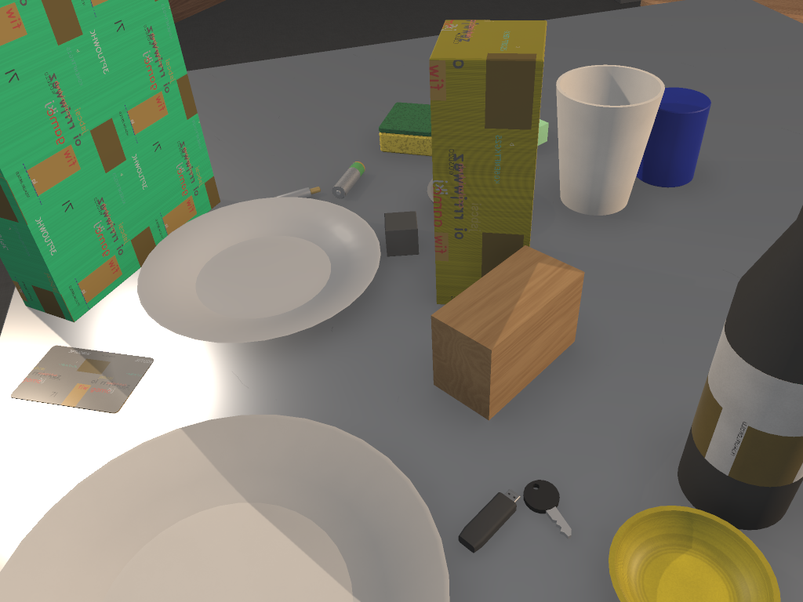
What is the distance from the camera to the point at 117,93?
534 mm

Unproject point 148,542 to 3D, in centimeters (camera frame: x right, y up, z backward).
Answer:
(-14.3, -13.6, -39.1)

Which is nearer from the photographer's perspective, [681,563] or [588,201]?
[681,563]

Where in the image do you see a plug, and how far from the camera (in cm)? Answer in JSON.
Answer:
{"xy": [488, 520], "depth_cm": 38.5}

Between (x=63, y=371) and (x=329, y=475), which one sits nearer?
(x=329, y=475)

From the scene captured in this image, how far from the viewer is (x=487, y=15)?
3.213 metres

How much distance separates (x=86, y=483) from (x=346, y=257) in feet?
0.875

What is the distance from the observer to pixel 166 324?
1.687 ft

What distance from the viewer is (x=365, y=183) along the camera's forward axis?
69.1cm

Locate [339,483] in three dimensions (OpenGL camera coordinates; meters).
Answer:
(-0.036, -0.106, -0.403)

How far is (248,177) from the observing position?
0.714 metres

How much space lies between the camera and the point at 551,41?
0.960 metres

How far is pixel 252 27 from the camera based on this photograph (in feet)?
10.705

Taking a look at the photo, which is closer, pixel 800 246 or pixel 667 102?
pixel 800 246

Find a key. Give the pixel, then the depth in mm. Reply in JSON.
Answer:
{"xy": [546, 503], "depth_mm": 396}

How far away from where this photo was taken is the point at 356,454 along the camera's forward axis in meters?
0.408

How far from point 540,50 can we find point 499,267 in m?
0.140

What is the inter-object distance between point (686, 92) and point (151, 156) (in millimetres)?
480

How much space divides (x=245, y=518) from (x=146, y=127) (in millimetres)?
339
